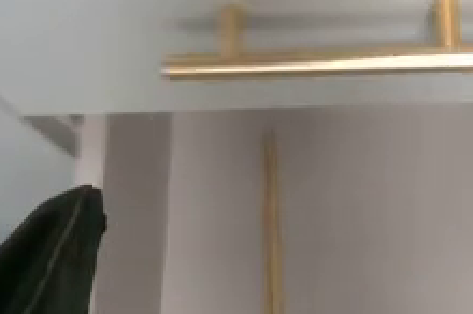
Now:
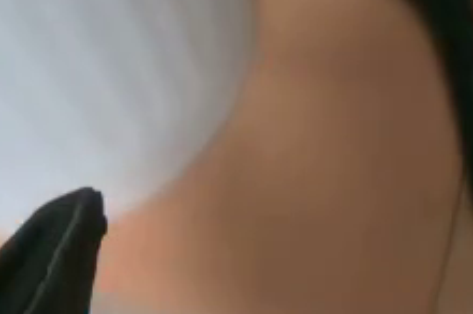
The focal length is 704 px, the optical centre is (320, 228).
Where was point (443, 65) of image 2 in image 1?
out of view
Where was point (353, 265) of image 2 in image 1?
out of view
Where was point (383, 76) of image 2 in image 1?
out of view
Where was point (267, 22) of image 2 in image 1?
out of view
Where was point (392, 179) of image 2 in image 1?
out of view
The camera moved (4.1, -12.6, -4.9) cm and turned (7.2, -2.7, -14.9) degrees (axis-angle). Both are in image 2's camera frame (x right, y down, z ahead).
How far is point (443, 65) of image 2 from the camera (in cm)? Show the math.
In image 1: out of view, so can't triangulate
Estimated depth ≈ 30.8 cm
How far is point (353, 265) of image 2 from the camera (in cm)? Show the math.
In image 1: out of view, so can't triangulate
Estimated depth ≈ 27.7 cm
